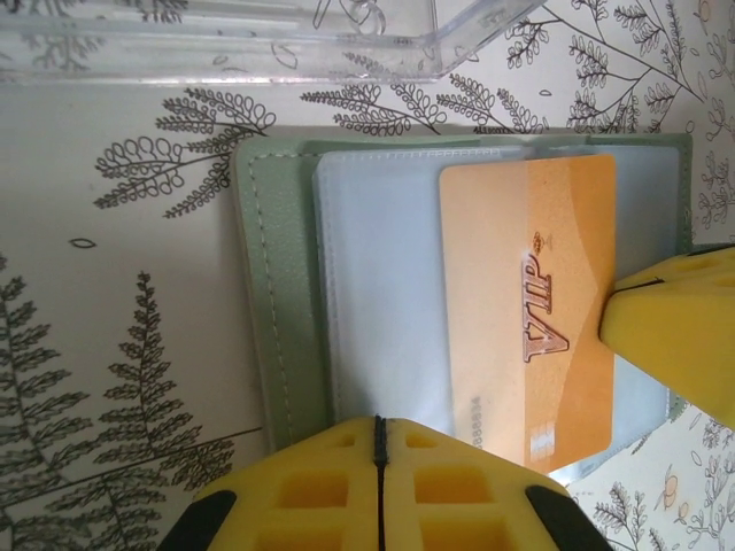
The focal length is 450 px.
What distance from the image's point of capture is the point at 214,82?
0.078 meters

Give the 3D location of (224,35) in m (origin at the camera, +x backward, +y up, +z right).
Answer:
(-0.078, 0.042, -0.026)

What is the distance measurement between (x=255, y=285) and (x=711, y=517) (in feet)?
0.812

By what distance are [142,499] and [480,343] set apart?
0.076 metres

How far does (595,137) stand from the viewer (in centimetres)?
13.2

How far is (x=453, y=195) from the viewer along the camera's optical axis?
0.322ft

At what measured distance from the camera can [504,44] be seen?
0.371ft

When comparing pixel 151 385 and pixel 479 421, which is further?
pixel 479 421

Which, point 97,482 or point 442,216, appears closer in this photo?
point 97,482

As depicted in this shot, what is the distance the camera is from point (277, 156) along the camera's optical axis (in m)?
0.083

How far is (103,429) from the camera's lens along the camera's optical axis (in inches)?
2.94

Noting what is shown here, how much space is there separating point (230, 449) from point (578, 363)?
0.093 metres

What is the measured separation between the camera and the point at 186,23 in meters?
0.075

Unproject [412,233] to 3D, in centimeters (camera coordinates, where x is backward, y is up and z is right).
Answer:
(-9.5, 0.9, 0.9)

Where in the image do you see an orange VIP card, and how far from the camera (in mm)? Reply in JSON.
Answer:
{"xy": [528, 299], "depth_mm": 112}

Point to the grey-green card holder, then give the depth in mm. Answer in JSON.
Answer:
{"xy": [276, 287], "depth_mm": 86}

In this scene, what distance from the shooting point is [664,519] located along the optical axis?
18.5cm

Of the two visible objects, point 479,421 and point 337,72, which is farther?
point 479,421

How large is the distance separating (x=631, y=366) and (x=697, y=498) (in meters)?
0.116
